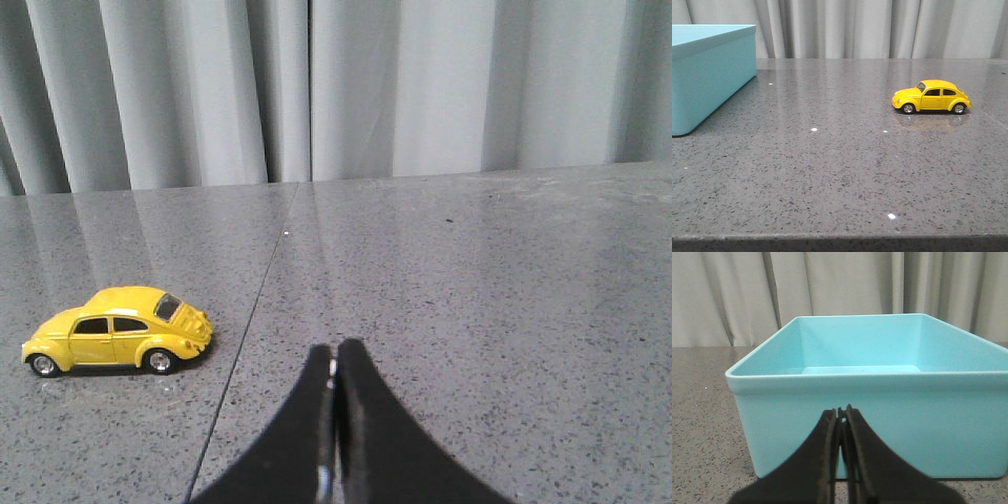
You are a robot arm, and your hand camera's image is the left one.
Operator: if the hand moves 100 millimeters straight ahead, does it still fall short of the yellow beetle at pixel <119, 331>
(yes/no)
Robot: Yes.
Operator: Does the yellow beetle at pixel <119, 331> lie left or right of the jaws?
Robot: Easy: left.
